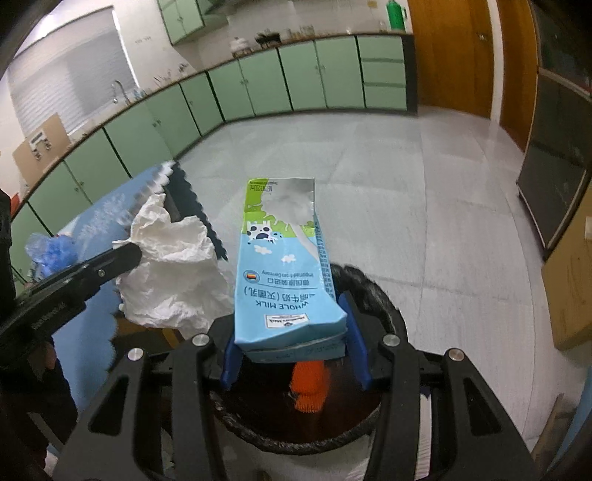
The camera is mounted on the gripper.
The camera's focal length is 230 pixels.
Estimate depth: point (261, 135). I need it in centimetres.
177.4 centimetres.

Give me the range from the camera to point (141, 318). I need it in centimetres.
12.8 centimetres.

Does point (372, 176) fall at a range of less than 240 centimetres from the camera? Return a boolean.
True

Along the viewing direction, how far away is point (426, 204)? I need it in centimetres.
86.3 centimetres.

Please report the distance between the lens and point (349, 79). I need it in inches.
60.1 inches.

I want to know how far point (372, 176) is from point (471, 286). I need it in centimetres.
70.8 centimetres.

